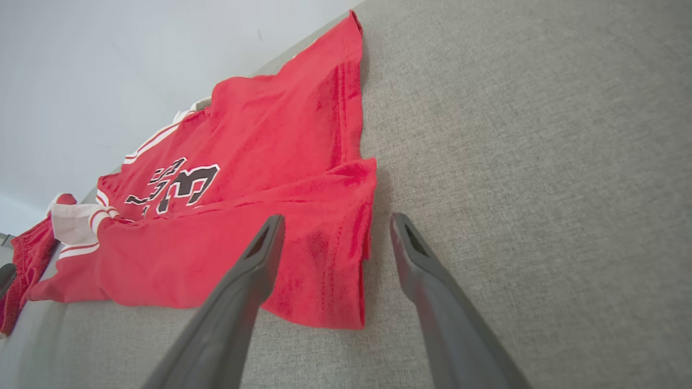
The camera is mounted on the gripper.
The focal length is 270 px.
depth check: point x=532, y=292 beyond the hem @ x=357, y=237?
no

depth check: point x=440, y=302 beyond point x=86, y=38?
no

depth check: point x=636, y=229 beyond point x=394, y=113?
no

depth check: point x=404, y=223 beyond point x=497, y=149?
no

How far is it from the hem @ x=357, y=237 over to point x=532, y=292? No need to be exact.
~7 centimetres

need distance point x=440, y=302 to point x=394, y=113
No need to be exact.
~13 centimetres

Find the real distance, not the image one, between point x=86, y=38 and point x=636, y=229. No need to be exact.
~81 centimetres

